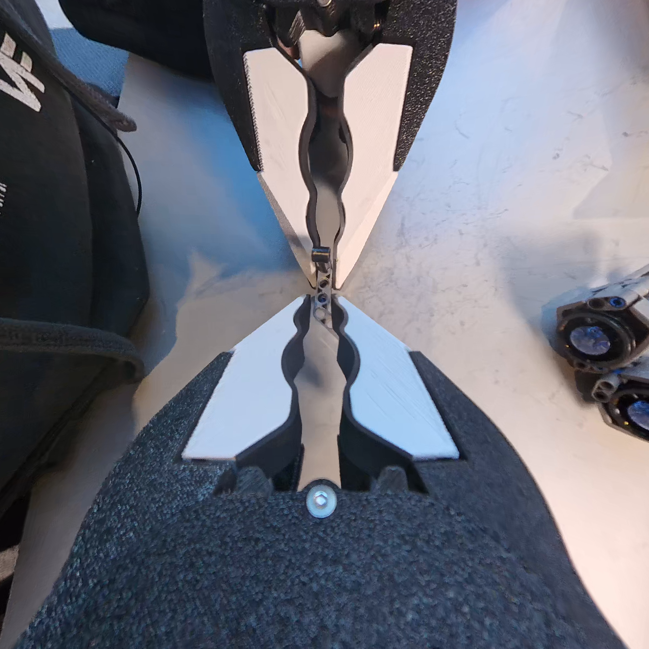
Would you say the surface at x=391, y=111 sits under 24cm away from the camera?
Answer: yes
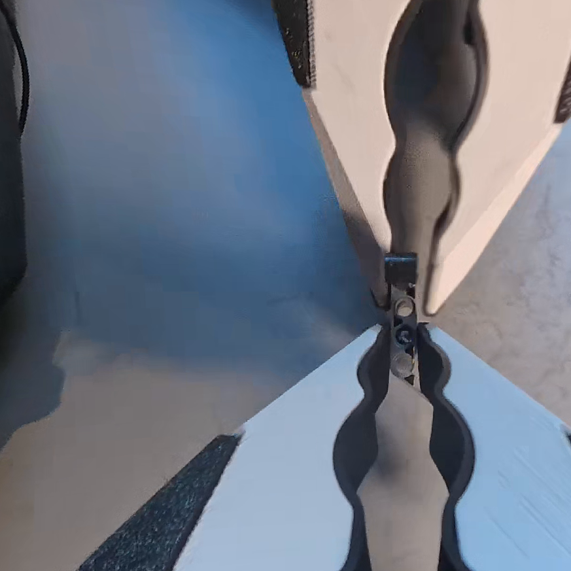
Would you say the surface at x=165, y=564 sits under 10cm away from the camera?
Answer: yes
